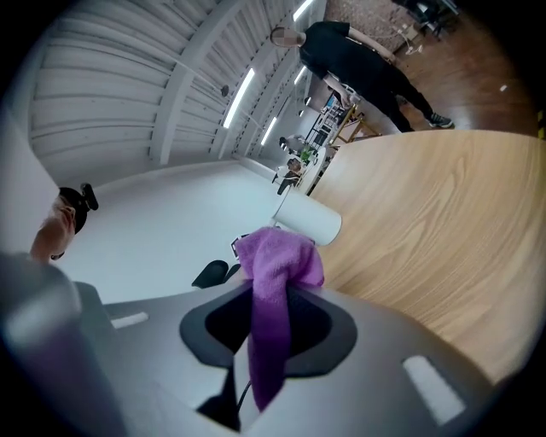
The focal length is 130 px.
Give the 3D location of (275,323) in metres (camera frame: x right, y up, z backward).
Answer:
(0.001, -0.084, -0.083)

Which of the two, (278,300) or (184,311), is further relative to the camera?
(278,300)

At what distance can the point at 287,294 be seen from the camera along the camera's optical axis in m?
0.090

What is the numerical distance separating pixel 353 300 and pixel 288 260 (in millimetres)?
53

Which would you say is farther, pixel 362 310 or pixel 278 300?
pixel 278 300

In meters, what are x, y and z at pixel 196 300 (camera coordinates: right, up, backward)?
(-0.046, -0.050, -0.062)

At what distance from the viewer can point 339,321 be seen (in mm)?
54

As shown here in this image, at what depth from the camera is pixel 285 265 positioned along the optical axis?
0.309ft

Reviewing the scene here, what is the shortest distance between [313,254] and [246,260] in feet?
0.192

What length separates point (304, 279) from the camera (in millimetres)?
102

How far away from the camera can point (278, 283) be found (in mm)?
90

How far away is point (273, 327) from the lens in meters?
0.083

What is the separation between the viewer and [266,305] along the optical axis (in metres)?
0.085

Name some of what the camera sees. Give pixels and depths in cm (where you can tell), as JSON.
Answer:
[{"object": "cloth", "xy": [275, 265], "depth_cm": 9.4}, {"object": "kettle", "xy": [309, 219]}]

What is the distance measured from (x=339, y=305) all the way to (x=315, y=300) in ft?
0.049

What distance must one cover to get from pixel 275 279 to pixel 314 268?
37 millimetres

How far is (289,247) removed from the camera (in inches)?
4.01
